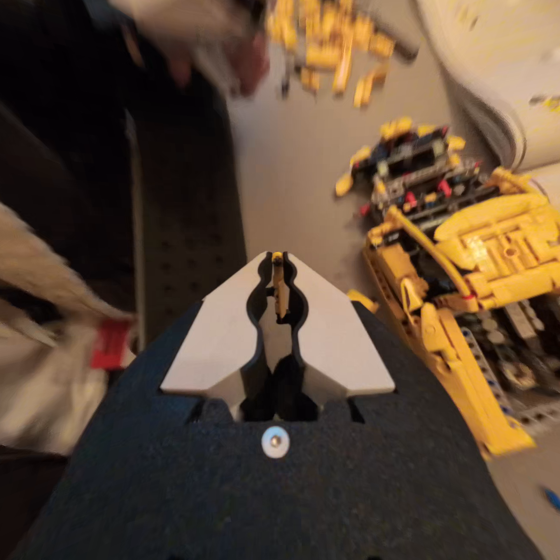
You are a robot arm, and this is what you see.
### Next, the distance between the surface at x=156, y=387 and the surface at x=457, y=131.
31.6 cm

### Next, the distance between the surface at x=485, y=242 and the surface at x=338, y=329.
13.0 cm

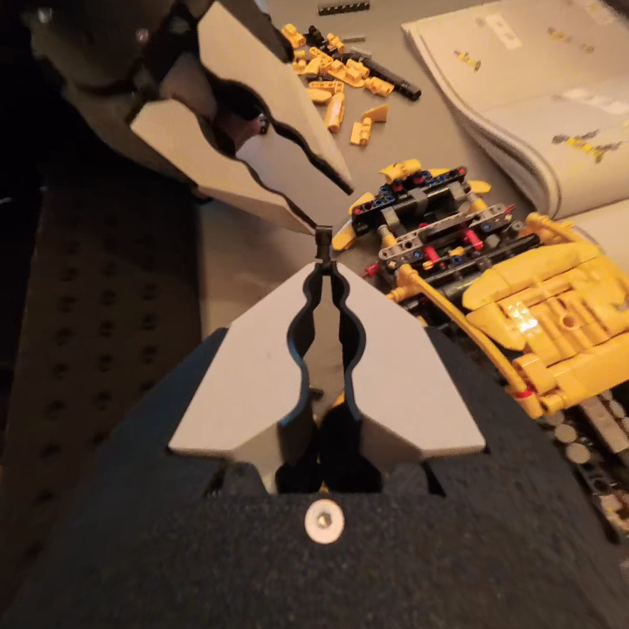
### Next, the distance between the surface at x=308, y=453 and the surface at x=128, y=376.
11.0 cm

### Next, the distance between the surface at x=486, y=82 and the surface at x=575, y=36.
10.8 cm

